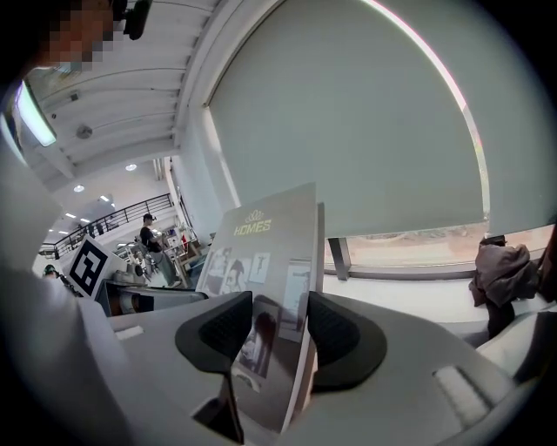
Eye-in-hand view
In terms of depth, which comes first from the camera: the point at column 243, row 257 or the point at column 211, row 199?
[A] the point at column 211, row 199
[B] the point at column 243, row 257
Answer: B
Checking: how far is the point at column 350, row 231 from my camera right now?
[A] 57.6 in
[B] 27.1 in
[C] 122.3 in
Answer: B
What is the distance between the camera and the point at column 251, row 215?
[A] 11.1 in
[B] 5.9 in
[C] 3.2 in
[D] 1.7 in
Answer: B
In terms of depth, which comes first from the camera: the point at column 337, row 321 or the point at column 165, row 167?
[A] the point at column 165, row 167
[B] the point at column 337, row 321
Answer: B
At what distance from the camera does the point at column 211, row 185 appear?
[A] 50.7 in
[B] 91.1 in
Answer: A
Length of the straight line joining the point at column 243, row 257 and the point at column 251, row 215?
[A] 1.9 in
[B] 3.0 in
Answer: A
